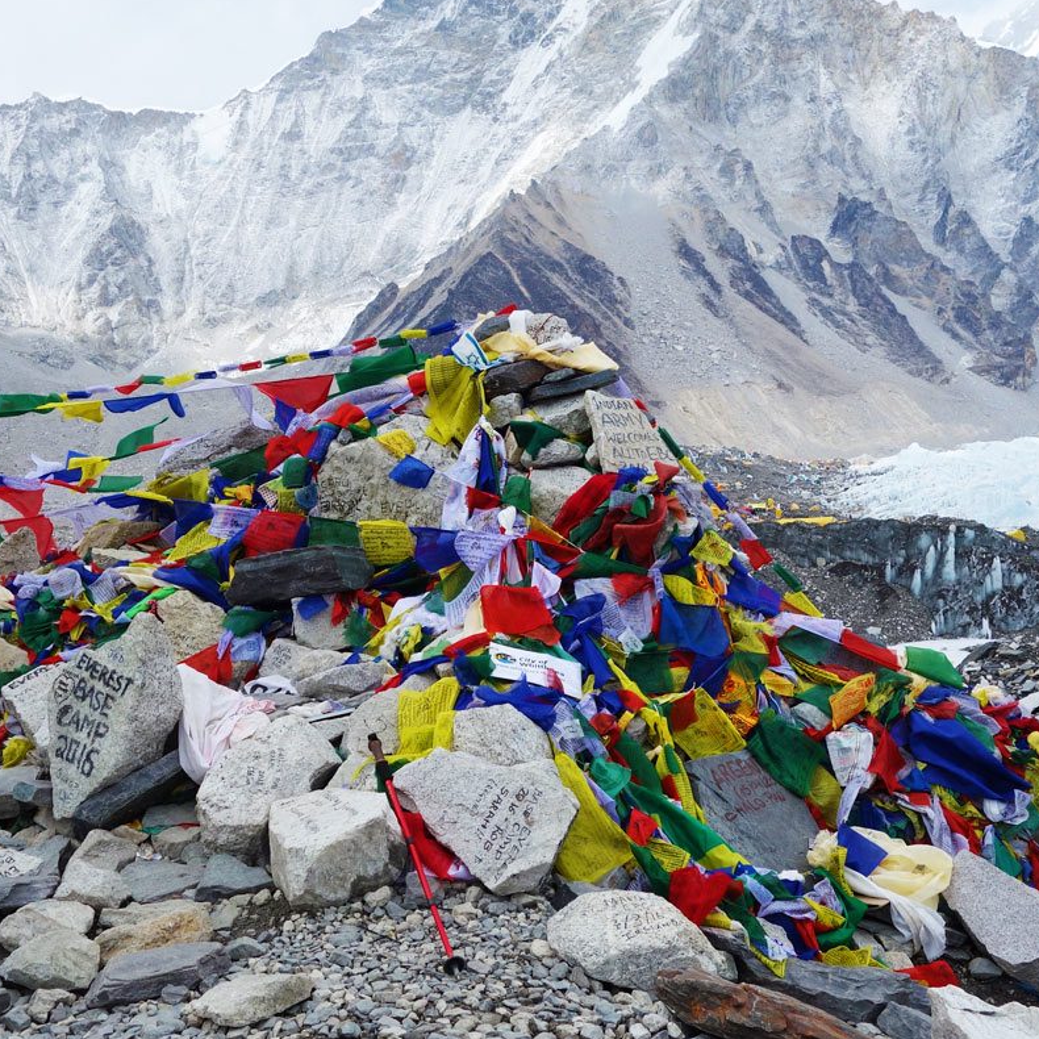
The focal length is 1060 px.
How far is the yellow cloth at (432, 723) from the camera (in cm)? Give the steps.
Edge pixels: (454, 678), (397, 755)
Physical span ≈ 39.0 cm
Span in pixels = √((454 − 397)² + (755 − 678)²) = 96 px
Depth = focal length × physical span ÷ span in pixels = 1060 × 39.0 ÷ 96 = 430.6 cm
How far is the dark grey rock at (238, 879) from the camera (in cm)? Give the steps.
Edge pixels: (196, 889), (271, 878)
Physical span ≈ 26.7 cm
Span in pixels = √((271 − 196)² + (889 − 878)²) = 76 px
Depth = focal length × physical span ÷ span in pixels = 1060 × 26.7 ÷ 76 = 372.4 cm
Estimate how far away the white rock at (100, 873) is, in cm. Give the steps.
Edge pixels: (108, 831), (90, 905)
Physical span ≈ 27.4 cm
Span in pixels = √((108 − 90)² + (905 − 831)²) = 76 px
Depth = focal length × physical span ÷ span in pixels = 1060 × 27.4 ÷ 76 = 382.2 cm
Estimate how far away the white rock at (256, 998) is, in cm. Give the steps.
Edge pixels: (189, 1020), (302, 974)
Physical span ≈ 34.1 cm
Span in pixels = √((302 − 189)² + (1020 − 974)²) = 122 px
Depth = focal length × physical span ÷ span in pixels = 1060 × 34.1 ÷ 122 = 296.3 cm
